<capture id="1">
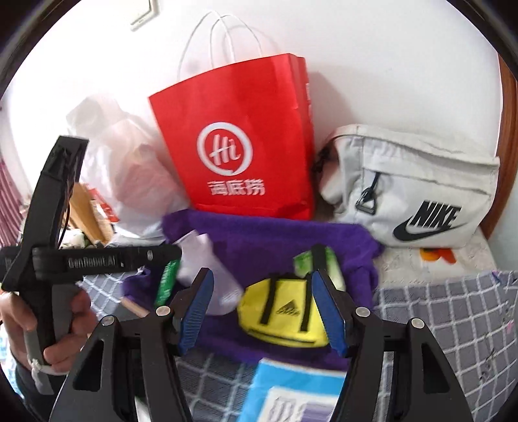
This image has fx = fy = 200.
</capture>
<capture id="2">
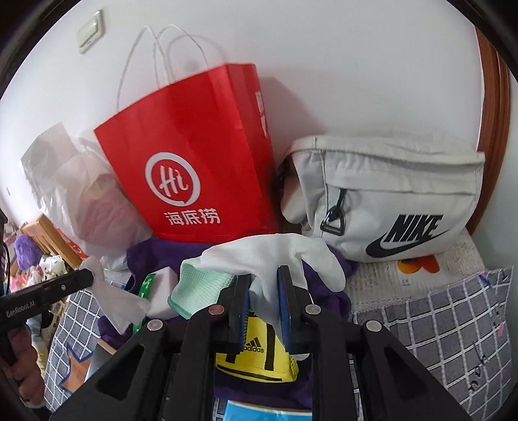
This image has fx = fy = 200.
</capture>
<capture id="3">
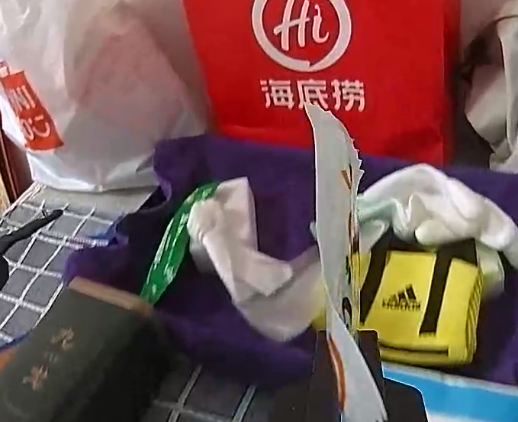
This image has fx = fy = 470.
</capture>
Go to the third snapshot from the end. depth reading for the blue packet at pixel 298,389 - 4.7 inches
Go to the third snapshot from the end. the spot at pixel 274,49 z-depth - 9.7 inches
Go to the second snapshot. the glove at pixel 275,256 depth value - 4.7 inches
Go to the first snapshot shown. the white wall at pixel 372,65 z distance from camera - 8.7 inches
